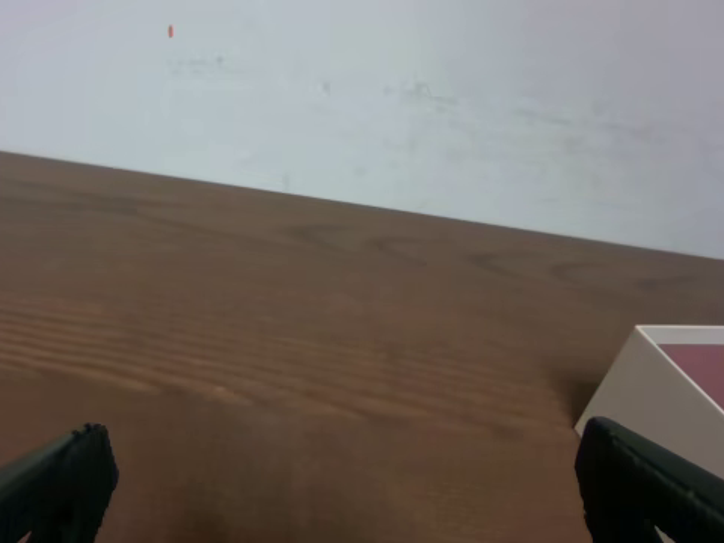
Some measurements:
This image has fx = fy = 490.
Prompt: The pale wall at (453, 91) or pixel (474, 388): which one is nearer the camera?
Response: pixel (474, 388)

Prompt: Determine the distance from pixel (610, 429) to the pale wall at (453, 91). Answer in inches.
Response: 20.5 in

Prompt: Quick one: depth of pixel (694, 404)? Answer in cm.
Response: 25.6 cm

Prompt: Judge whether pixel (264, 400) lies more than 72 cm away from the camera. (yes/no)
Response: no

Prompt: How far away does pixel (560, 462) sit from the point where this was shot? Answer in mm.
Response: 320 mm

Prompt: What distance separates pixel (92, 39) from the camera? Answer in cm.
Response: 52.0 cm

